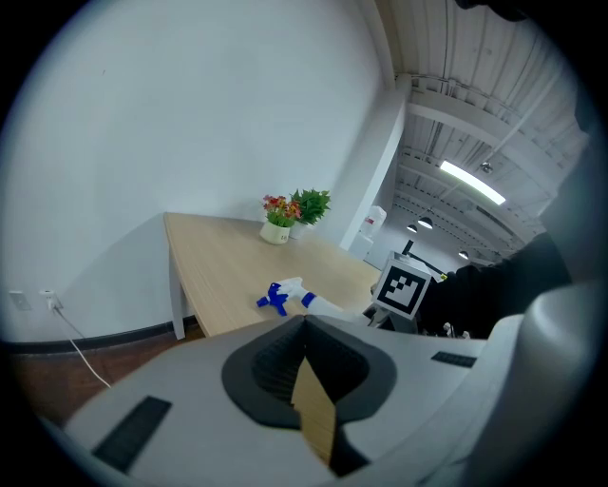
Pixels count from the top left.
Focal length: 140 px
[request] Going by depth from the camera, is the spot at 332,173 the nearer one relative to the spot at 414,126?
A) No
B) Yes
[reply] B) Yes
[request] How far is the spot at 294,117 located from the spot at 391,301?
A) 2056 mm
B) 3476 mm
C) 1216 mm
D) 719 mm
[reply] C) 1216 mm
[request] Between the spot at 251,205 and the spot at 407,177, how much farther out is the latter?
A) 2122 mm
B) 4297 mm
[reply] B) 4297 mm
[request] Find the distance between the spot at 290,159 and the camera.
A) 1655 mm
B) 1036 mm
[reply] B) 1036 mm
[request] Is the spot at 391,301 nearer to the camera than the spot at 294,117, or the other way round?
A) the spot at 391,301
B) the spot at 294,117
[reply] A) the spot at 391,301
[request] Report the point-to-point distance between the spot at 407,177 and the spot at 251,205.
A) 7045 mm
B) 4276 mm
[reply] A) 7045 mm
